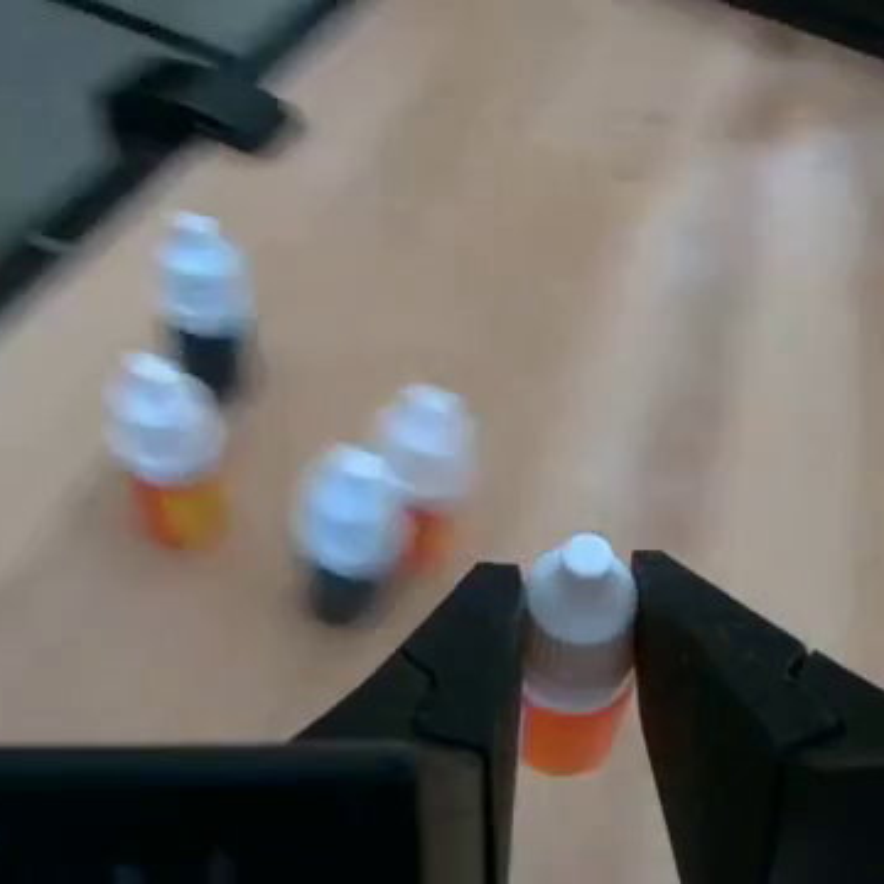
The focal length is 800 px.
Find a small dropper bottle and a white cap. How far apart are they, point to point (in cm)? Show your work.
Small dropper bottle: at (202, 259), depth: about 16.8 cm
White cap: at (168, 433), depth: about 14.8 cm
Difference in the image plane: about 3.7 cm
Depth difference = 16.8 - 14.8 = 2.0 cm
Total distance = sqrt(difference in the image plane^2 + depth difference^2) = sqrt(3.7^2 + 2.0^2) = 4.2 cm
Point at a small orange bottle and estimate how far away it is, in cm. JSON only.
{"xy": [426, 421], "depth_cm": 14.9}
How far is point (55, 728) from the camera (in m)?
0.146
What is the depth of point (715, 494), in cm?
20.8
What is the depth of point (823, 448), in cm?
22.6
